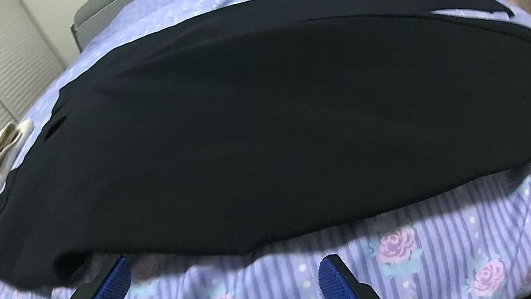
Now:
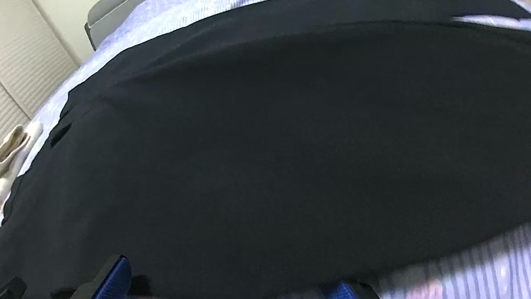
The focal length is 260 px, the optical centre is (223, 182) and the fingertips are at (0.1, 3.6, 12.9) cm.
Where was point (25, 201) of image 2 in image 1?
[20, 191]
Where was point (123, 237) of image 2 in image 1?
[121, 210]
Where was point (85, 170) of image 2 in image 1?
[80, 151]
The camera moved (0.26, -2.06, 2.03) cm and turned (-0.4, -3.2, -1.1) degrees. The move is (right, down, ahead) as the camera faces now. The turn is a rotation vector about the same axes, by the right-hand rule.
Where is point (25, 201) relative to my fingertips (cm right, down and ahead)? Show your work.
In image 1: (20, 191)
Lens distortion: noticeable, but triangulation still works here
Without the rotation = (20, 191) rotated by (0.4, 3.2, 1.1) degrees = (42, 185)
Shift in x = 42 - 25 = 17 px
Pixels from centre = 42 - 223 = -181 px
Depth = (focal length × move right - pixels from centre × move ahead) / shift = (260 × 0.26 - (-181) × 2.03) / 17 = (67.6 - (-367.43)) / 17 = 435.03 / 17 = 25.6 cm
Right of the camera ≈ -24.9 cm
Down from the camera ≈ 2.4 cm
From the fingertips = (right, down, depth) - fingertips = (-24.9, 2.4, 25.6) - (0.1, 3.6, 12.9) = (-25.0, -1.2, 12.7) cm
Between the fingers? no
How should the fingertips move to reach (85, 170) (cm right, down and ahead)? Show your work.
In image 1: (80, 151)
Lens distortion: too large to triangulate
Estimated depth ≈ 20.3 cm
Right of the camera ≈ -12.1 cm
Down from the camera ≈ -1.0 cm
From the fingertips = (right, down, depth) - fingertips = (-12.1, -1.0, 20.3) - (0.1, 3.6, 12.9) = (-12.2, -4.6, 7.4) cm
Between the fingers? no
